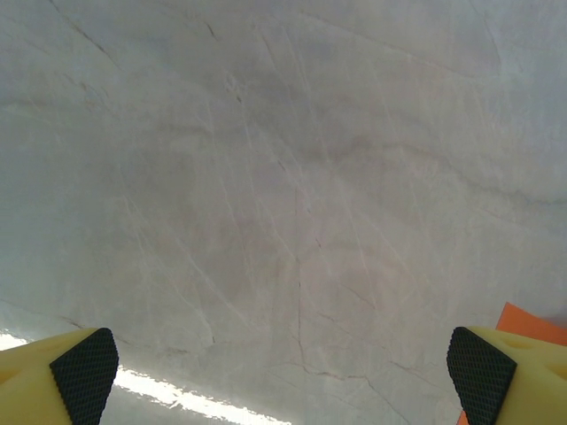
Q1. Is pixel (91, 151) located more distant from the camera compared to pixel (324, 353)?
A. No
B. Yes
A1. A

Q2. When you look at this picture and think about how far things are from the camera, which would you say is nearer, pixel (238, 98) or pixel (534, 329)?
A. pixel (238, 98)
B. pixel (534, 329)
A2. A

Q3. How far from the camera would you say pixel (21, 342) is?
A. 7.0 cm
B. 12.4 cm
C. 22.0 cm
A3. B

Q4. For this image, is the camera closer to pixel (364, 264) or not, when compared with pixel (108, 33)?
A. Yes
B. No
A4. B

